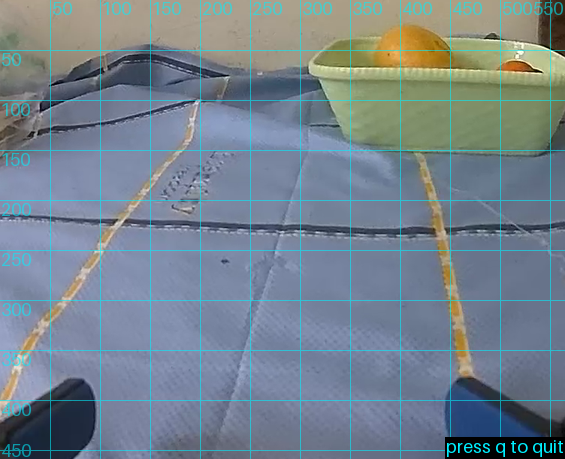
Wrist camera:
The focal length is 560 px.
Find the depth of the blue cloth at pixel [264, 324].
20.5 centimeters.
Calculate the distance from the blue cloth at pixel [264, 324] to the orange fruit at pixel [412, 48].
27.8 centimeters.
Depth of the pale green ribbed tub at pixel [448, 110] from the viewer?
31.5 centimeters.
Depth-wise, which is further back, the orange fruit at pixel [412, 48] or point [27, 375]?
The orange fruit at pixel [412, 48].
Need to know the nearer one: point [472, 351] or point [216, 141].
Point [472, 351].
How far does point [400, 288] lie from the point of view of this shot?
21.7 centimeters.
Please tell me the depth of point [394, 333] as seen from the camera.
19.5 centimeters.
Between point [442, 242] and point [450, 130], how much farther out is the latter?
8.0 centimeters.
